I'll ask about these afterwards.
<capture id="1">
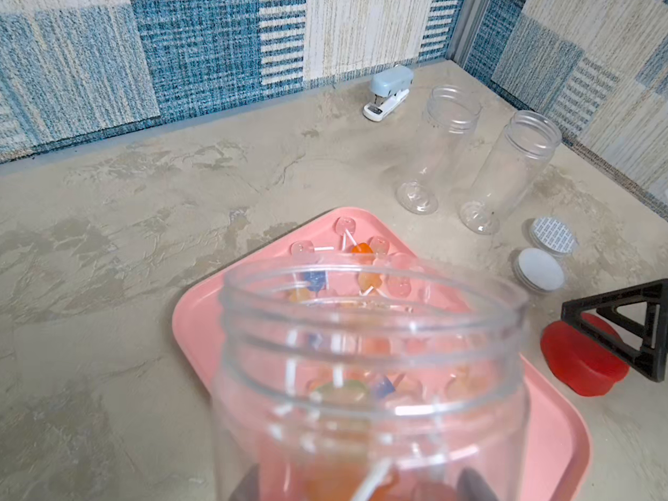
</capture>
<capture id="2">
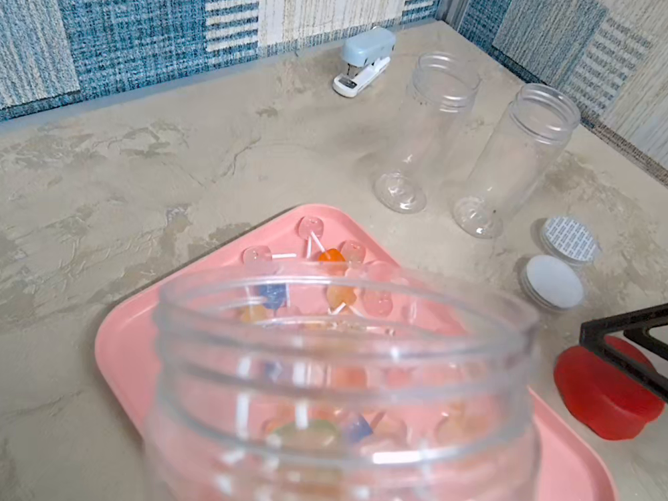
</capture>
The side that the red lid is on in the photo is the right.
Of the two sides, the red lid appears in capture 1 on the right.
